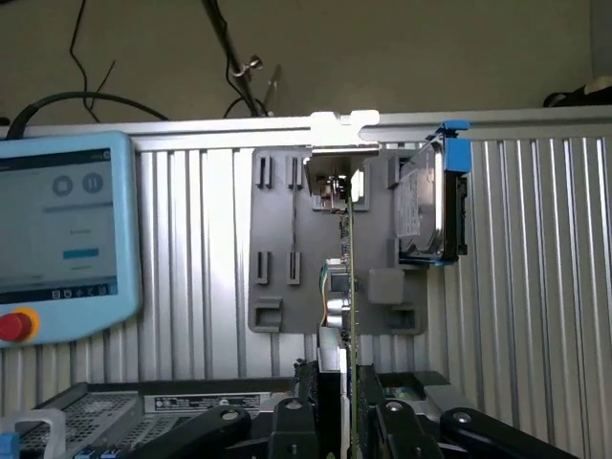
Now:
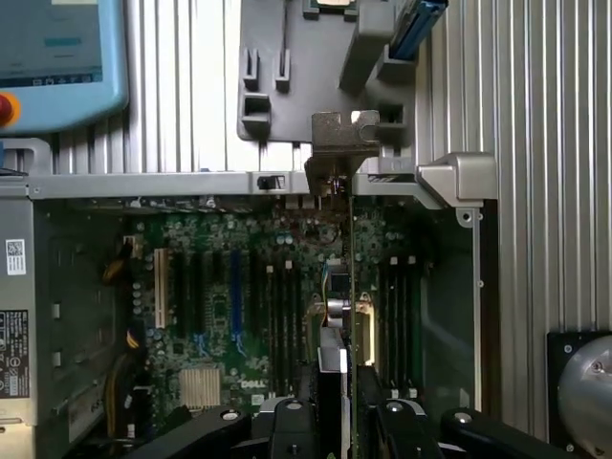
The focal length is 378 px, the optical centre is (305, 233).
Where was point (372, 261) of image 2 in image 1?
out of view
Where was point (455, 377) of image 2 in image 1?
out of view
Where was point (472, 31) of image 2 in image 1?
[484, 215]
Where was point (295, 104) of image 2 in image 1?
[305, 298]
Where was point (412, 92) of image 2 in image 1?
[424, 284]
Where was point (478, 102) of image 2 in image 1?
[492, 288]
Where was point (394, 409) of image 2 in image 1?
on the gripper
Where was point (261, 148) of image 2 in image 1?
[273, 341]
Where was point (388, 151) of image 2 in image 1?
[401, 341]
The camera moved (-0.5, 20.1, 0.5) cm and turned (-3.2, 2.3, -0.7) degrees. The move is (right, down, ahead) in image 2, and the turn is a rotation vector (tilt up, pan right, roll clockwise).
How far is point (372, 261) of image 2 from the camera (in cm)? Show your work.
Same point in image 1: out of view, so can't triangulate
Depth by eye ≈ 42.6 cm
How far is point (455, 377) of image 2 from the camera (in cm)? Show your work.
Same point in image 1: out of view, so can't triangulate
Depth by eye ≈ 32.9 cm
